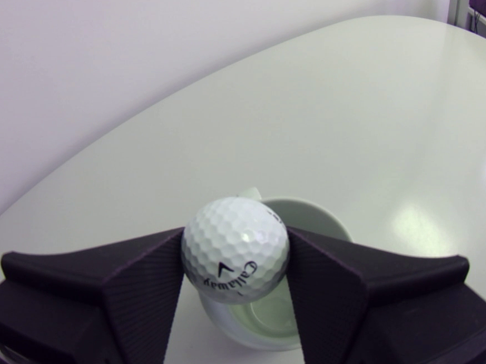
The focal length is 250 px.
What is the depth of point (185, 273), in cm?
11.2
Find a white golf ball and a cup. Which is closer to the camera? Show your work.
White golf ball: at (235, 239), depth: about 10.0 cm
Cup: at (258, 324), depth: about 17.3 cm
Depths: 10.0 < 17.3
Answer: white golf ball
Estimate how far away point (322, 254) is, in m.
0.077
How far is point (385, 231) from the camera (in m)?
0.204
